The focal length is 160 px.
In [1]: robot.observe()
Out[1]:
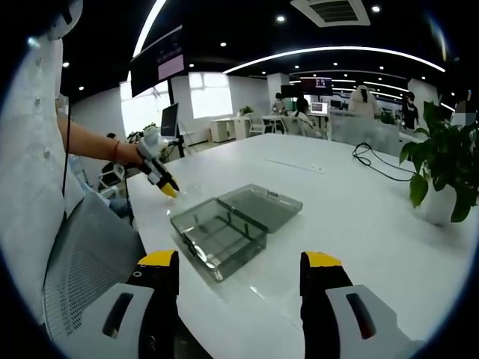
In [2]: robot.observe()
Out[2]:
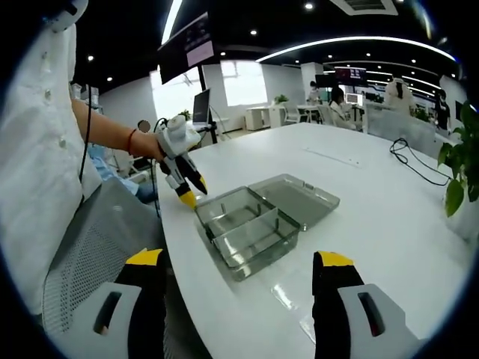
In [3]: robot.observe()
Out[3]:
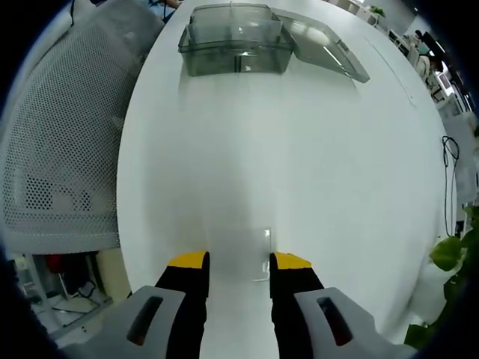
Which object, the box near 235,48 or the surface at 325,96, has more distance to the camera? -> The surface at 325,96
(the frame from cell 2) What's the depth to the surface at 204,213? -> Approx. 30.0 centimetres
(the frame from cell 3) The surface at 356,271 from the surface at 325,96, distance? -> Approx. 20.4 centimetres
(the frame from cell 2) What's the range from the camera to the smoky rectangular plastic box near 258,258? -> Approx. 18.2 centimetres
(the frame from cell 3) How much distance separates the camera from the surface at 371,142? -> Approx. 14.0 centimetres
